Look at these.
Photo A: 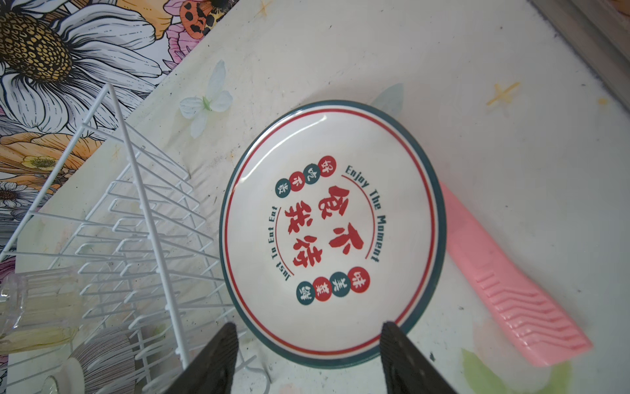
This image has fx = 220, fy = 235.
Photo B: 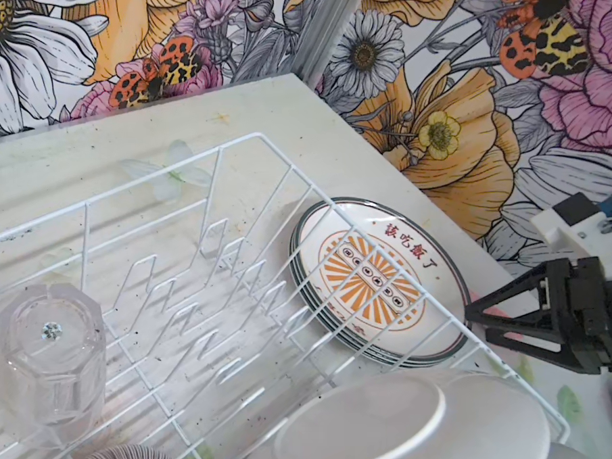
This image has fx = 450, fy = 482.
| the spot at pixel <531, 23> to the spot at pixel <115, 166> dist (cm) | 52.4 |
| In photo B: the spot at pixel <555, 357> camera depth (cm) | 51.7 |
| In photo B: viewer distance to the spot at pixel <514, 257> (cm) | 76.9 |
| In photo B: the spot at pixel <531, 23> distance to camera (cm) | 68.5 |
